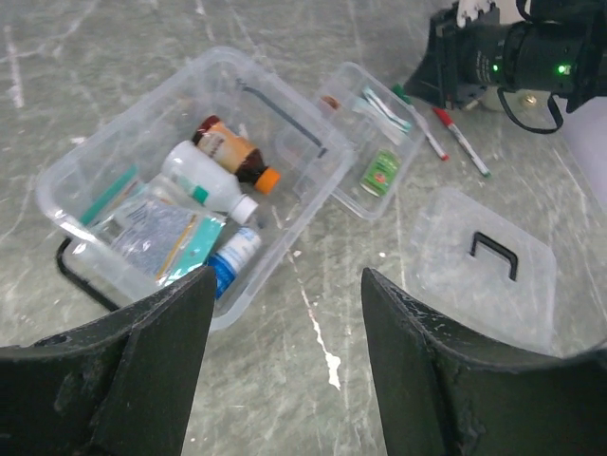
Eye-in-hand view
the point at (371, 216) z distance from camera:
477 millimetres
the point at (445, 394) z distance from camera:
64 millimetres
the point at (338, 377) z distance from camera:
393 millimetres
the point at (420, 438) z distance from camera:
77 millimetres
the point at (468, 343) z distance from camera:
76 millimetres
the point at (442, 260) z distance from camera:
493 millimetres
